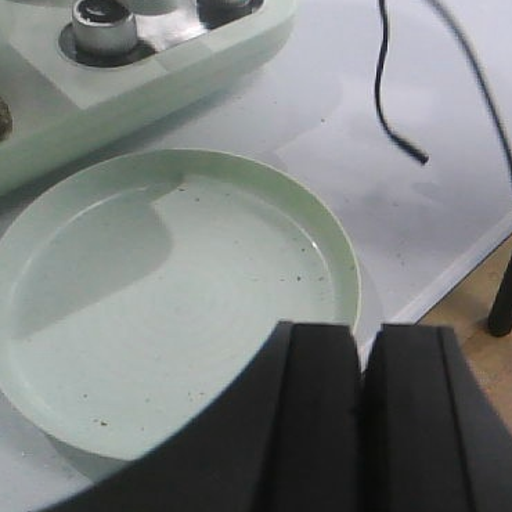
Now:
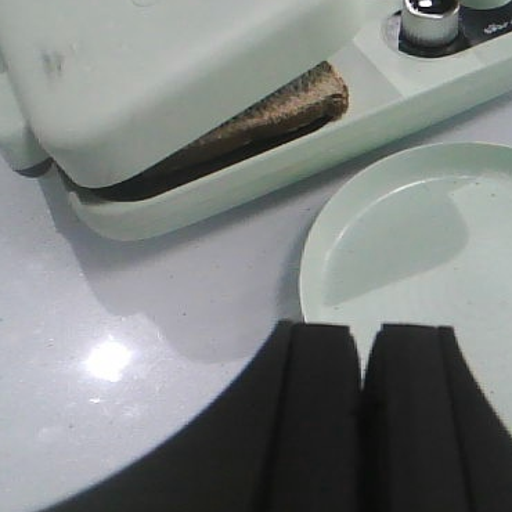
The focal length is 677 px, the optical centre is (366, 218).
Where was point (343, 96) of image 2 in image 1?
[2, 114]
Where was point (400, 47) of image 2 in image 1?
[77, 58]
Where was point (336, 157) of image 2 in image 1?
[13, 179]
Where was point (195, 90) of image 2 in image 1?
out of view
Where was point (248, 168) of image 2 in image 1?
out of view
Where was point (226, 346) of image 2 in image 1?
out of view
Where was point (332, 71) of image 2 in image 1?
out of view
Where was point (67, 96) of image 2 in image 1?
out of view
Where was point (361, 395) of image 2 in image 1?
on the gripper
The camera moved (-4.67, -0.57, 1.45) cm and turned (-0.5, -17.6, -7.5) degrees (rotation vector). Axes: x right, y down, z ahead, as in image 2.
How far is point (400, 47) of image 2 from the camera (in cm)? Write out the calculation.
Same point in image 1: (77, 58)
Lens distortion: small
Without the rotation = (77, 58) rotated by (0.5, 17.6, 7.5) degrees = (321, 43)
Disparity in x = 321 - 400 = -79 px
Pixels from centre = 321 - 366 = -45 px
Depth = (focal length · move right - pixels from centre · move ahead) / disparity = (677 · (-4.67) - (-45) · 1.45) / (-79) = (-3161.59 - (-65.25)) / (-79) = -3096.34 / (-79) = 39.2 cm
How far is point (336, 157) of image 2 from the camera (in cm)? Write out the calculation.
Same point in image 1: (13, 179)
Lens distortion: small
Without the rotation = (13, 179) rotated by (0.5, 17.6, 7.5) degrees = (254, 149)
Disparity in x = 254 - 336 = -82 px
Pixels from centre = 254 - 366 = -112 px
Depth = (focal length · move right - pixels from centre · move ahead) / disparity = (677 · (-4.67) - (-112) · 1.45) / (-82) = (-3161.59 - (-162.4)) / (-82) = -2999.19 / (-82) = 36.6 cm
